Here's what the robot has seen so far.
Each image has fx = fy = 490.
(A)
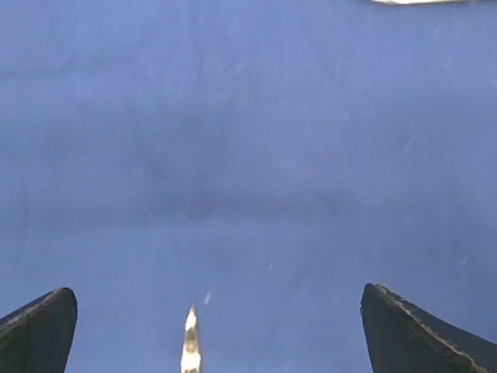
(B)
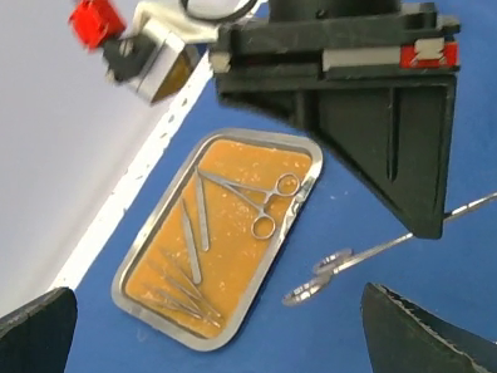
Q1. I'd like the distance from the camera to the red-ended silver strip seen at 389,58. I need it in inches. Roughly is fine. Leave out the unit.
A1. 7

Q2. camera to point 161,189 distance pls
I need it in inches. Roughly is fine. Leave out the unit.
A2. 25

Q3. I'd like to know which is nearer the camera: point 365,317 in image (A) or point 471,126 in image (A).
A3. point 365,317 in image (A)

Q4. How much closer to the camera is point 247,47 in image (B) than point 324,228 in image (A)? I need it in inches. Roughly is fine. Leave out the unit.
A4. 2

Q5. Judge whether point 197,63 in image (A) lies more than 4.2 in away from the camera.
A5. Yes

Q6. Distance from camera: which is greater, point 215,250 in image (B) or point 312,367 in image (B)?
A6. point 215,250 in image (B)

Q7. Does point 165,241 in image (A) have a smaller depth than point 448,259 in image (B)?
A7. Yes

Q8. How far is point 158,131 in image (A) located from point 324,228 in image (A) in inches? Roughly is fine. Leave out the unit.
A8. 4

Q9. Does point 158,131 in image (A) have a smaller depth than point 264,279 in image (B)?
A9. Yes

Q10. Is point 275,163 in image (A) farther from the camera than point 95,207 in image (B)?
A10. No

